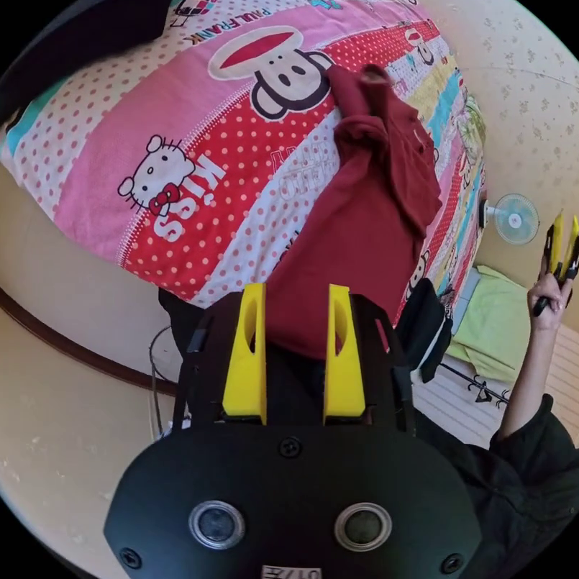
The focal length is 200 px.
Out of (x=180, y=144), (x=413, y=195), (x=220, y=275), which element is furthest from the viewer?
(x=413, y=195)

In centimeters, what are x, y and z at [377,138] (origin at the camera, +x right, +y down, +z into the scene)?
(14.7, -25.7, 26.7)

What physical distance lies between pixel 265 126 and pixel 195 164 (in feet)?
0.361

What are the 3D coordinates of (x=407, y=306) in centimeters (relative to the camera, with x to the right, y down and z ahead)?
(41.8, 5.9, 64.6)

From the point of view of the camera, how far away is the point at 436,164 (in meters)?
0.503

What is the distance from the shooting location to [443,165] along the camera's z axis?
1.745ft

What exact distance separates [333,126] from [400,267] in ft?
1.225

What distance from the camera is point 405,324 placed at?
645mm

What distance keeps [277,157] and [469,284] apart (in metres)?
2.556

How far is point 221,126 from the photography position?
19.7 centimetres

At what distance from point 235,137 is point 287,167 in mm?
84

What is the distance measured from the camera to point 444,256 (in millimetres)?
739

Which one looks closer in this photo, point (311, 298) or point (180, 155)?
point (180, 155)

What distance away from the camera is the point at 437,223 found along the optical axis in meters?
0.602

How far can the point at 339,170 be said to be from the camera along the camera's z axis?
0.978 ft

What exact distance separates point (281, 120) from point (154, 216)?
214 millimetres

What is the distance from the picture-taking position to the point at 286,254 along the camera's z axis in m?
0.298

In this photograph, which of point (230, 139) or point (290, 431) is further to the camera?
point (230, 139)

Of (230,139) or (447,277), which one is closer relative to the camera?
(230,139)

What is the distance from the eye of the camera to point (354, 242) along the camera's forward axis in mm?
363

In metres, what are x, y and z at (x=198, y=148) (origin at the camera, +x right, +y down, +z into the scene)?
(-0.109, -0.164, 0.191)

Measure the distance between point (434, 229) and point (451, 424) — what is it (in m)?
2.630

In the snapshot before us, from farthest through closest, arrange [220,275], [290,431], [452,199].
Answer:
[452,199], [220,275], [290,431]
